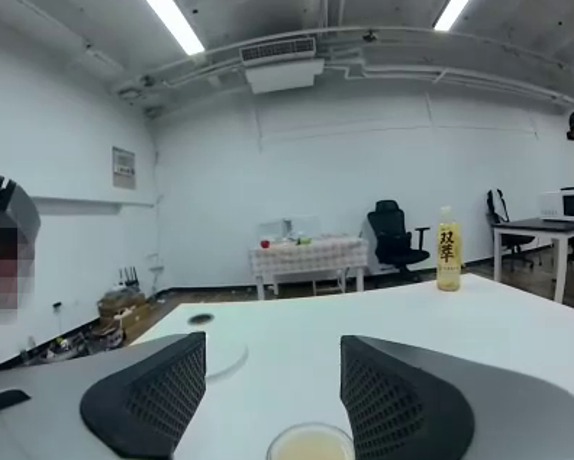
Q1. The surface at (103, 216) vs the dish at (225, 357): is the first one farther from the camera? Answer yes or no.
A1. yes

